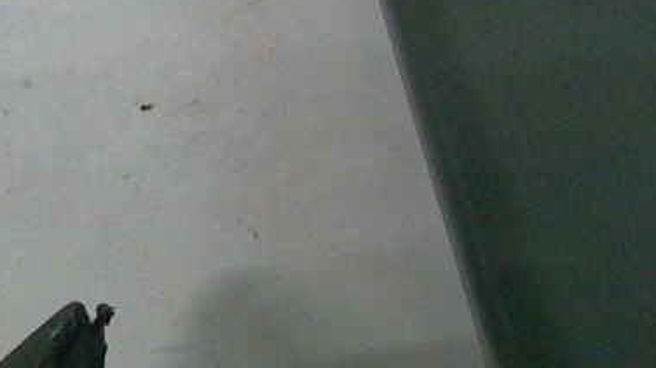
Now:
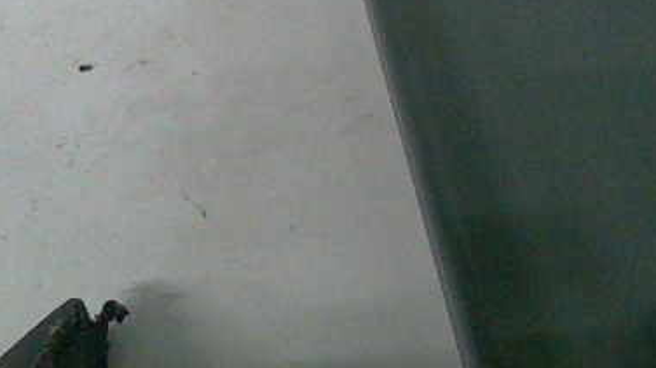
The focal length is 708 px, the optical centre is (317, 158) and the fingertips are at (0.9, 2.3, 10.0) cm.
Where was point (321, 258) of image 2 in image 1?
[358, 273]
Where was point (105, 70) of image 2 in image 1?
[163, 109]
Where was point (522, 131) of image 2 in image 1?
[537, 156]
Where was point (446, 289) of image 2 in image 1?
[469, 296]
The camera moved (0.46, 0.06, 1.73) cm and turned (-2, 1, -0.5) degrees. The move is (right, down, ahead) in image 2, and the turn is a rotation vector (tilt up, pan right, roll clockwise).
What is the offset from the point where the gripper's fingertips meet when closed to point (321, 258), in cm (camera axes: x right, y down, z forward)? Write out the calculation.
Match in image 1: (358, 273)
Lens distortion: small
Corrected for the turn = (358, 273) rotated by (2, -1, 0.5) degrees = (345, 248)
Shift in x = 345 - 321 = 24 px
Pixels from centre = 345 - 317 = 28 px
Depth = (focal length · move right - pixels from centre · move ahead) / shift = (708 · 0.46 - 28 · 1.73) / 24 = (325.68 - 48.44) / 24 = 277.24 / 24 = 11.6 cm
Right of the camera = (x - centre x) · depth / focal length = (321 - 317) · 11.6 / 708 = 0.1 cm
Down from the camera = (y - centre y) · depth / focal length = (258 - 158) · 11.6 / 708 = 1.6 cm
Offset = (right, down, depth) - fingertips = (0.1, 1.6, 11.6) - (0.9, 2.3, 10.0) = (-0.8, -0.7, 1.6) cm
Is that point where the fingertips would close? no
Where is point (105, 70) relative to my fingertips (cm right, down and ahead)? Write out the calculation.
Match in image 1: (163, 109)
Lens distortion: small
Corrected for the turn = (163, 109) rotated by (2, -1, 0.5) degrees = (150, 82)
Shift in x = 150 - 105 = 45 px
Pixels from centre = 150 - 317 = -167 px
Depth = (focal length · move right - pixels from centre · move ahead) / shift = (708 · 0.46 - (-167) · 1.73) / 45 = (325.68 - (-288.91)) / 45 = 614.59 / 45 = 13.7 cm
Right of the camera = (x - centre x) · depth / focal length = (105 - 317) · 13.7 / 708 = -4.1 cm
Down from the camera = (y - centre y) · depth / focal length = (70 - 158) · 13.7 / 708 = -1.7 cm
Offset = (right, down, depth) - fingertips = (-4.1, -1.7, 13.7) - (0.9, 2.3, 10.0) = (-5.0, -4.0, 3.7) cm
Is that point where the fingertips would close? no
